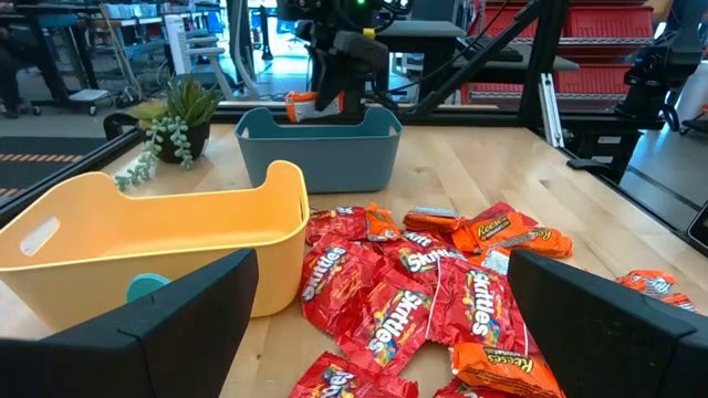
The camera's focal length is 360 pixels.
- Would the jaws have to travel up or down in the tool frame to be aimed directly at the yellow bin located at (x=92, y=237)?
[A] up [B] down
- [B] down
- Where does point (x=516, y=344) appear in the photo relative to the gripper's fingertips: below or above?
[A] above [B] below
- [B] below
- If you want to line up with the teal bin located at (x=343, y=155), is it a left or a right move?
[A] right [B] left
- [B] left
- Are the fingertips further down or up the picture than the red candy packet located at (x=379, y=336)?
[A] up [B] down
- [A] up
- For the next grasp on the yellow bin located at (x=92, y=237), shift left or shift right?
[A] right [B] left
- [B] left
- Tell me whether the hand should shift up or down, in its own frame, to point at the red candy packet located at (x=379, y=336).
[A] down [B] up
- [A] down
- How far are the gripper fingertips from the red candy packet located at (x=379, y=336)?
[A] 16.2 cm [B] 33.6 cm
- [A] 16.2 cm
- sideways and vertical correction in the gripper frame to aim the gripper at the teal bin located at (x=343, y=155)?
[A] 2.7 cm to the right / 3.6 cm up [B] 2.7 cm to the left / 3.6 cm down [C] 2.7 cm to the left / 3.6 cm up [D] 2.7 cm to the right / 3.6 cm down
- [B] 2.7 cm to the left / 3.6 cm down
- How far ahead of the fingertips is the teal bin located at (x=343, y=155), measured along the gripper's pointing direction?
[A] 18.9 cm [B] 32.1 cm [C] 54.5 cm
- [B] 32.1 cm
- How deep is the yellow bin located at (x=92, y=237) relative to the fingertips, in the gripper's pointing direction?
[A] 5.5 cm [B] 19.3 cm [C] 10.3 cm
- [B] 19.3 cm
